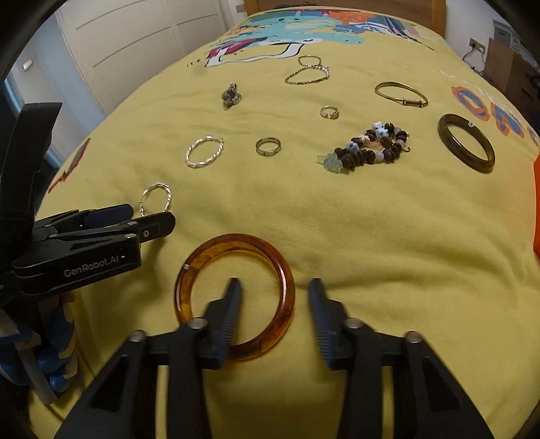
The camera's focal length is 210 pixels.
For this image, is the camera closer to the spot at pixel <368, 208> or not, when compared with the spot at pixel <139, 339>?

no

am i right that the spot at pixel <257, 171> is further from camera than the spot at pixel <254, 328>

yes

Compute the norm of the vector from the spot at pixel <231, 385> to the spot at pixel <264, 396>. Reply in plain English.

A straight line from the spot at pixel <231, 385> to the spot at pixel <264, 396> would be 1.9 cm long.

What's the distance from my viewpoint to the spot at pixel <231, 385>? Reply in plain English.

From where the picture was taken, the spot at pixel <231, 385> is about 8.7 cm away.

